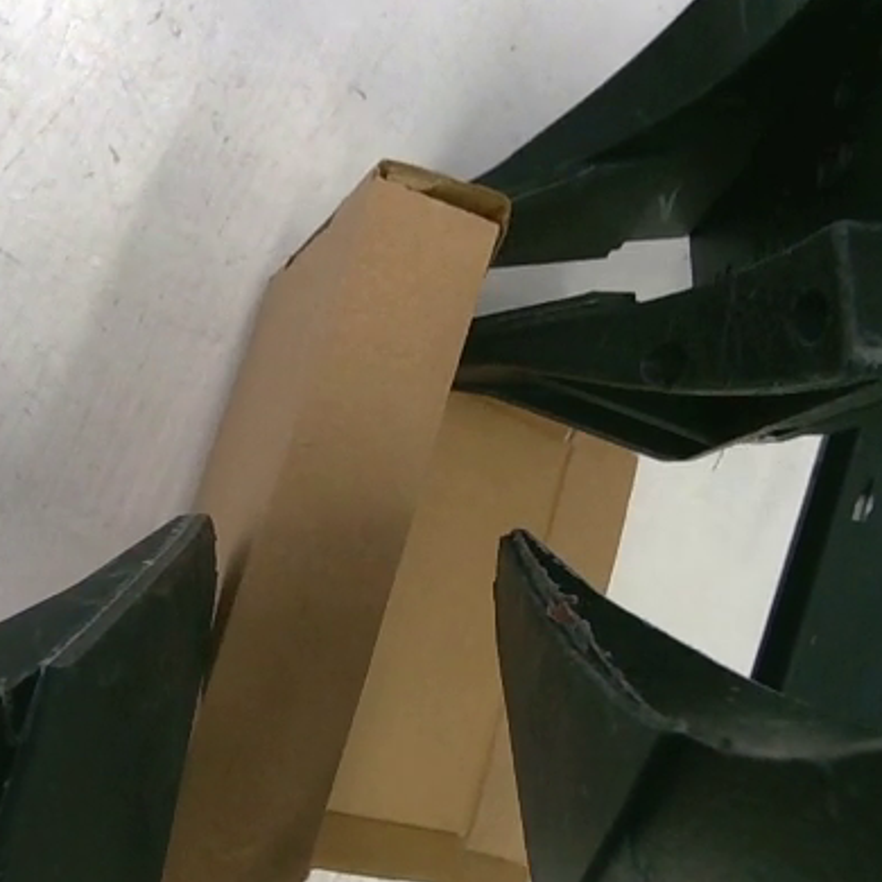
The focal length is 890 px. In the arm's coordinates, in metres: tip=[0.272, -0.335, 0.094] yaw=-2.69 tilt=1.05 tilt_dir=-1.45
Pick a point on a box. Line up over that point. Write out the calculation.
Box: at (344, 453)
Spot straight below the gripper: (352, 544)
Offset right in the image ≈ -0.003 m
Offset up in the image ≈ 0.015 m
Image right, in the arm's axes = (cos(yaw), sin(yaw)) = (cos(-2.69), sin(-2.69)) = (-0.900, -0.436)
Image up, in the arm's axes = (-sin(yaw), cos(yaw)) = (0.436, -0.900)
Move = offset right × image right + offset up × image up = -0.003 × (-0.900, -0.436) + 0.015 × (0.436, -0.900) = (0.009, -0.012) m
Goal = tip + move = (0.272, -0.335) + (0.009, -0.012) = (0.281, -0.347) m
Length of the move = √(0.009² + (-0.012)²) = 0.015 m
Lined up before moving (within 0.02 m)? 0.015 < 0.02, so yes
